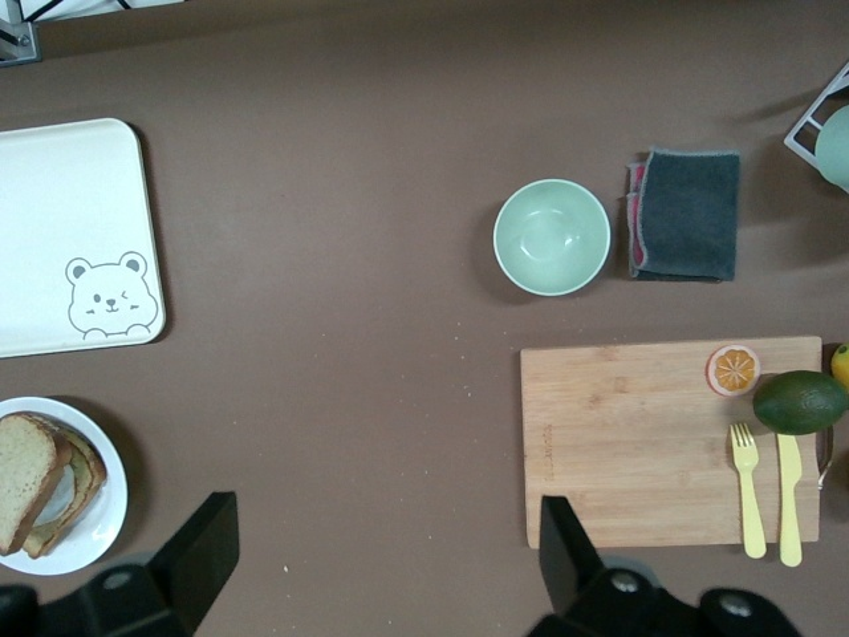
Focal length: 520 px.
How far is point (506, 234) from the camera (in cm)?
56.1
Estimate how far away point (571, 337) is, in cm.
59.5
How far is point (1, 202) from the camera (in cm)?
62.7
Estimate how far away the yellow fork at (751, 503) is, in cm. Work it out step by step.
Real span ~ 15.9 cm
Edge pixels: (741, 422), (758, 557)
Apparent span = sqrt((758 - 741)**2 + (557 - 422)**2) = 136 px
Depth = focal length * real span / apparent span = 520 * 15.9 / 136 = 60.8 cm
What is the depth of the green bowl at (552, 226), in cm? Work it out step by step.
Real span ~ 12.1 cm
Edge pixels: (551, 179), (551, 295)
Apparent span = 295 - 179 = 116 px
Depth = focal length * real span / apparent span = 520 * 12.1 / 116 = 54.2 cm
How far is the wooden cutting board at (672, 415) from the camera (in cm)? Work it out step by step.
Real span ~ 23.7 cm
Edge pixels: (670, 343), (677, 544)
Apparent span = sqrt((677 - 670)**2 + (544 - 343)**2) = 201 px
Depth = focal length * real span / apparent span = 520 * 23.7 / 201 = 61.3 cm
